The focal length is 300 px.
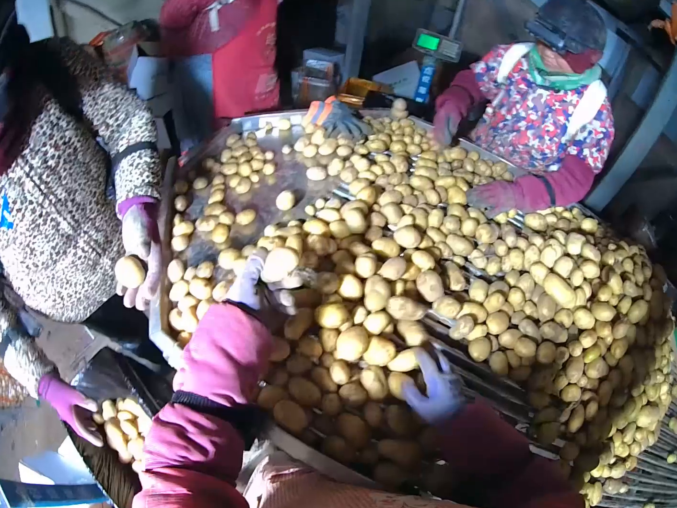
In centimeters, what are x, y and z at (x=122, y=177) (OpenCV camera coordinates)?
(-35.6, -12.7, 37.9)

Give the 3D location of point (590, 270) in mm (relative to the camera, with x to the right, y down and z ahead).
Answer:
(570, 35, 485)

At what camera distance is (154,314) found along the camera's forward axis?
442 mm

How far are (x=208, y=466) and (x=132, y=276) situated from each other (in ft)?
0.937

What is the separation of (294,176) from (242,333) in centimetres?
51.7

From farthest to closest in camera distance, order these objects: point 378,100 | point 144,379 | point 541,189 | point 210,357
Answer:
point 378,100, point 541,189, point 144,379, point 210,357

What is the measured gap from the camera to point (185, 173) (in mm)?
707

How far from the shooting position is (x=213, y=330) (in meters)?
0.307

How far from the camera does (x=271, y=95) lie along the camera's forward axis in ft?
3.826

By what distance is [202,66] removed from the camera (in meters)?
0.839

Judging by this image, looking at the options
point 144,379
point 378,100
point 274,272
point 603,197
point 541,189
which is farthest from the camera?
point 378,100

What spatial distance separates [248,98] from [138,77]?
117.2cm

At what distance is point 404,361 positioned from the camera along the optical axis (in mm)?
456

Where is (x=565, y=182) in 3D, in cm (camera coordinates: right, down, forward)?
(64.0, -20.3, 63.1)

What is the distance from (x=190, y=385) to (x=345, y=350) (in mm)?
242

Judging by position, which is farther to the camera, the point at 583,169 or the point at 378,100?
the point at 378,100

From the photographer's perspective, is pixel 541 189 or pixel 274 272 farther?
pixel 541 189

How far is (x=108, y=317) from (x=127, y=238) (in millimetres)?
505

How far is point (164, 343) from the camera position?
414mm

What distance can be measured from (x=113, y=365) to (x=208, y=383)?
408 millimetres

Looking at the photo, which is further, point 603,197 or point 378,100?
point 378,100

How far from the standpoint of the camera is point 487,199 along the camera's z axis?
2.256 ft

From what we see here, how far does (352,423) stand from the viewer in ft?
1.307
